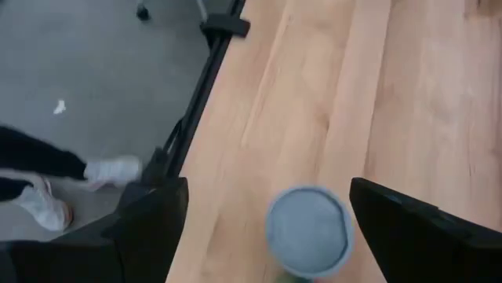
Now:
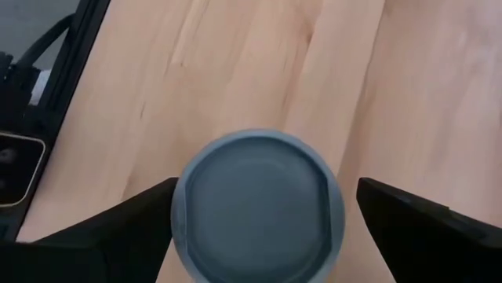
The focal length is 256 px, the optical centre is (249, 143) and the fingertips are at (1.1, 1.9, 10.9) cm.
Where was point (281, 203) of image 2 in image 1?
[320, 223]
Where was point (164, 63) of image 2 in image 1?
[236, 145]
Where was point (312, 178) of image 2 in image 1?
[336, 208]
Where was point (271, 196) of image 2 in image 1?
[314, 219]
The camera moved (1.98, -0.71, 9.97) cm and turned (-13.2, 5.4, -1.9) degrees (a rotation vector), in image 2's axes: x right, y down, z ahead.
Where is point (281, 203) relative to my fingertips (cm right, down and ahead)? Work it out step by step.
In image 1: (320, 223)
Lens distortion: small
Without the rotation = (320, 223) rotated by (13.2, -5.4, 1.9) degrees = (290, 162)
Parallax in y = 162 − 203 = -41 px
Pixels from centre = 162 − 143 = 19 px
Depth = (focal length × move down − pixels from centre × move ahead) / parallax = (256 × (-0.71) − 19 × 9.97) / (-41) = (-181.76 − 189.43) / (-41) = -371.19 / (-41) = 9.1 cm
Right of the camera = (x − centre x) × depth / focal length = (281 − 249) × 9.1 / 256 = 1.1 cm
Down from the camera = (y − centre y) × depth / focal length = (203 − 143) × 9.1 / 256 = 2.1 cm
Offset = (right, down, depth) − fingertips = (1.1, 2.1, 9.1) − (1.1, 1.9, 10.9) = (0.0, 0.2, -1.8) cm
Between the fingers? yes
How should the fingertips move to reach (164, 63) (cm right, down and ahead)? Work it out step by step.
In image 1: (236, 145)
Lens distortion: small
Without the rotation = (236, 145) rotated by (13.2, -5.4, 1.9) degrees = (212, 84)
Parallax in x = 212 − 164 = 48 px
Pixels from centre = 212 − 249 = -37 px
Depth = (focal length × move right − pixels from centre × move ahead) / parallax = (256 × 1.98 − (-37) × 9.97) / 48 = (506.88 − (-368.89)) / 48 = 875.77 / 48 = 18.2 cm
Right of the camera = (x − centre x) × depth / focal length = (164 − 249) × 18.2 / 256 = -6.0 cm
Down from the camera = (y − centre y) × depth / focal length = (63 − 143) × 18.2 / 256 = -5.7 cm
Offset = (right, down, depth) − fingertips = (-6.0, -5.7, 18.2) − (1.1, 1.9, 10.9) = (-7.1, -7.6, 7.3) cm
Between the fingers? no
